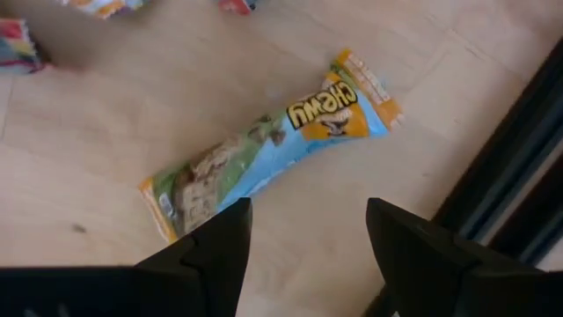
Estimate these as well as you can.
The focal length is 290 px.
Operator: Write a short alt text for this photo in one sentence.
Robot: A wrapped chewy snack bar lies on a pale surface in front of a black gripper.
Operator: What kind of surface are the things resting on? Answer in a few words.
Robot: A pale, wood-like surface
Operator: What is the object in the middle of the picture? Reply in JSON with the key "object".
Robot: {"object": "wrapped chewy snack bar"}
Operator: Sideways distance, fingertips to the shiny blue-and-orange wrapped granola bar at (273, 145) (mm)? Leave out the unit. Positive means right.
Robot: -15
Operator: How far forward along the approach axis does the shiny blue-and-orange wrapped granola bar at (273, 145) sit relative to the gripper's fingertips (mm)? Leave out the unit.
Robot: 32
